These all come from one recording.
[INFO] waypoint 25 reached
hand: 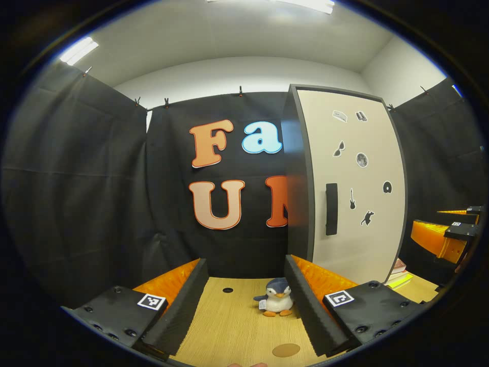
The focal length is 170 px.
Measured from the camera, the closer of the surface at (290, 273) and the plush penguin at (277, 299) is the surface at (290, 273).
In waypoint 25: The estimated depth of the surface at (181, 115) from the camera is 106 cm.
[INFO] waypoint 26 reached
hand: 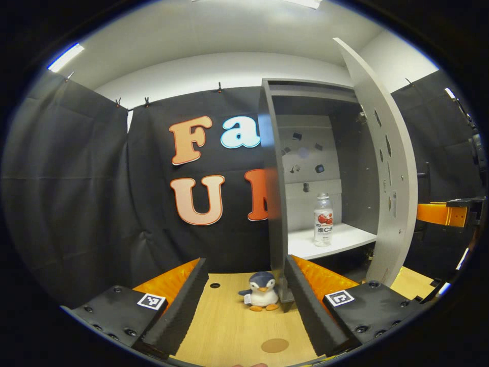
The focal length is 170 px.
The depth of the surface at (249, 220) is 89 cm.
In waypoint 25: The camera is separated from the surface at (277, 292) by 45 cm.
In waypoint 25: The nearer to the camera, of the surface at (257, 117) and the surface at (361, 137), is the surface at (361, 137).
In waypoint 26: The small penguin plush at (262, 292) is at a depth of 49 cm.
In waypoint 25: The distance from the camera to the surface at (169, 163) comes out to 101 cm.
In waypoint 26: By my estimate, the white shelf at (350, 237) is 49 cm from the camera.
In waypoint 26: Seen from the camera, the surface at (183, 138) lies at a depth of 94 cm.
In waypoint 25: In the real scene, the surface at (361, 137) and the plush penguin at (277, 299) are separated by 70 cm, point to point.
